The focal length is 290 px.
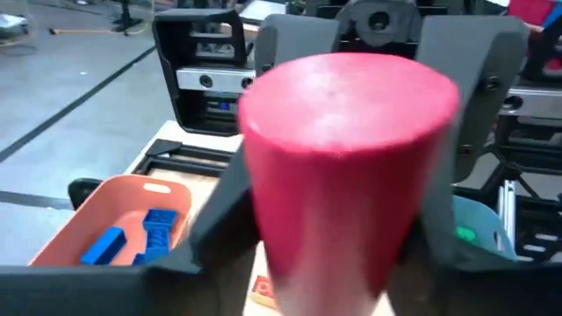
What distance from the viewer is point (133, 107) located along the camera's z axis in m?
2.344

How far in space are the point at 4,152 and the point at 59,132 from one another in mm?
311

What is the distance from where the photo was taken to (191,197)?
18.29 inches

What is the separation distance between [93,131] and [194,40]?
90.85 inches

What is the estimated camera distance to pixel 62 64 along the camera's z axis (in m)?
2.827

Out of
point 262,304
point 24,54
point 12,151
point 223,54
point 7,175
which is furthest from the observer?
point 24,54

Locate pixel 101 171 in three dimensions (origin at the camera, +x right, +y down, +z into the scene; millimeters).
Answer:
(-1096, 62, 1698)

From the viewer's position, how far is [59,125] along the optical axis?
2.023 m

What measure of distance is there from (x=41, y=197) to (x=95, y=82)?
1514mm

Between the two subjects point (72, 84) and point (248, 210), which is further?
point (72, 84)

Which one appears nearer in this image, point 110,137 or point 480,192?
point 480,192

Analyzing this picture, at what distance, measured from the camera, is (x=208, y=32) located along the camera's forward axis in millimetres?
129

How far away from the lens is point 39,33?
3402 millimetres

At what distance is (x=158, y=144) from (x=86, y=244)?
28.0 cm

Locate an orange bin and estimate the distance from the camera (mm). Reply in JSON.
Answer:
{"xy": [67, 233], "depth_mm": 380}

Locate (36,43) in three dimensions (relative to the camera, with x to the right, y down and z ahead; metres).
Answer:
(-2.771, -1.322, 3.156)

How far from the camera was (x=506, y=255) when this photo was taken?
0.461m

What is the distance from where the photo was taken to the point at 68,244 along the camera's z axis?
379 millimetres
